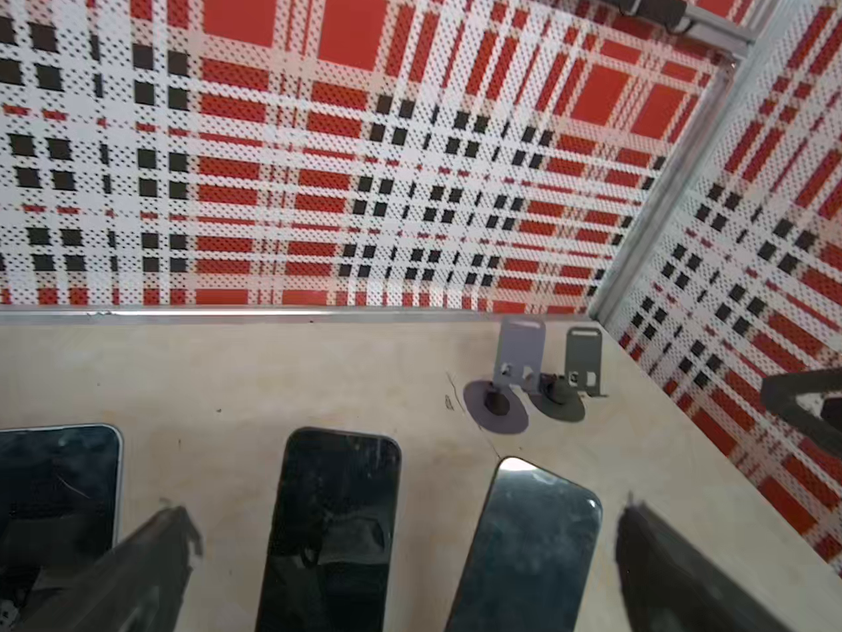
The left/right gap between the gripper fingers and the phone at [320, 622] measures 1.7 inches left.
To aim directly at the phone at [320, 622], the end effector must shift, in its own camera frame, down.
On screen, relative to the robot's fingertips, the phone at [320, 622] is lower.
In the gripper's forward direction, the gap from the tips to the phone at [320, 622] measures 3.3 inches.
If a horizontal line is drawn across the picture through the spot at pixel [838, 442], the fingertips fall below it.
